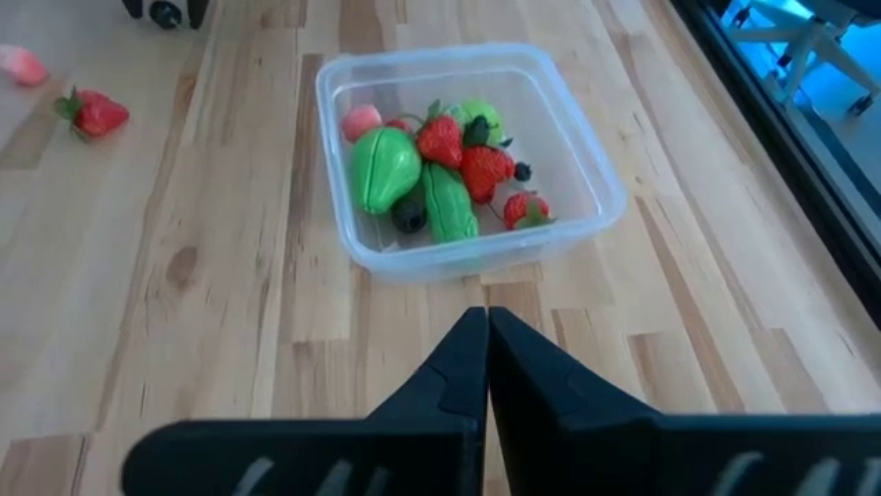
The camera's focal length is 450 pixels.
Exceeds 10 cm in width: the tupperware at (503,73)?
Yes.
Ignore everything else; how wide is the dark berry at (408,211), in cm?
2.5 cm.
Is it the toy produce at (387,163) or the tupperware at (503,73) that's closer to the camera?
The toy produce.
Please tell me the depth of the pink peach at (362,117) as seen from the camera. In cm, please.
32.2 cm.
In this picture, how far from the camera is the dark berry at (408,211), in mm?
316 mm.
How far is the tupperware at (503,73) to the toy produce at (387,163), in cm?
12.3 cm.
